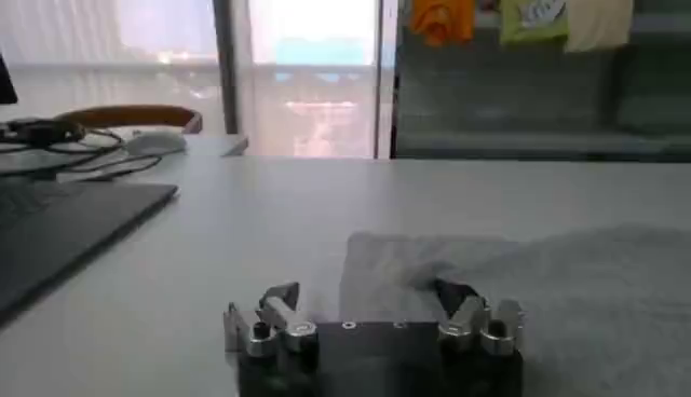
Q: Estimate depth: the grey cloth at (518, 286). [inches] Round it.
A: Looks like 10 inches.
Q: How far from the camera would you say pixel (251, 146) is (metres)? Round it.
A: About 1.79 metres from the camera.
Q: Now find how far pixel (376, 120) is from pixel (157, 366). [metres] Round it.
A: My estimate is 1.56 metres.
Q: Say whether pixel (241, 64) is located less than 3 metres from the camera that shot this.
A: Yep.
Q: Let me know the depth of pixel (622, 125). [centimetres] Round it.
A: It's 137 centimetres away.
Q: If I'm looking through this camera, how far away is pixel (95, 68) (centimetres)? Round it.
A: About 168 centimetres.
